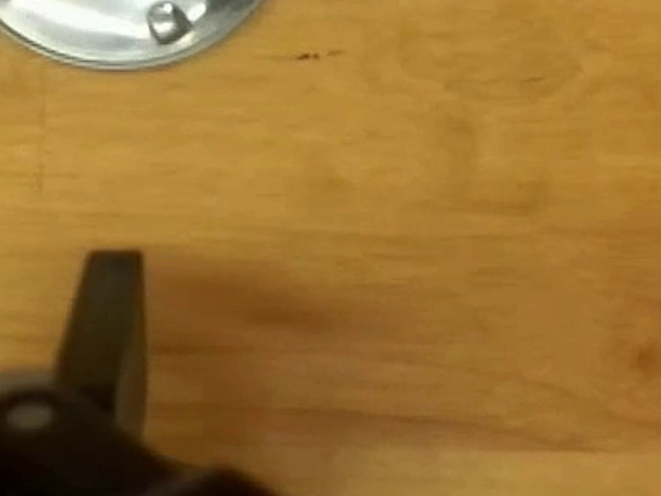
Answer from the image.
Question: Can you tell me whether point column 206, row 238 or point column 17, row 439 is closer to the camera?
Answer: point column 17, row 439

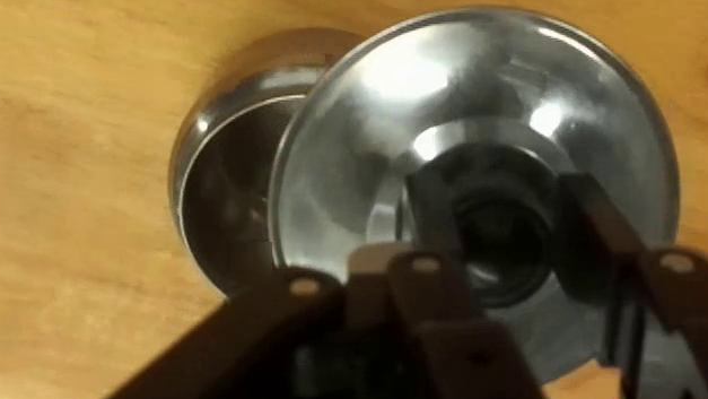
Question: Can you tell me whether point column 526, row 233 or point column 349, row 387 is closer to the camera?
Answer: point column 349, row 387

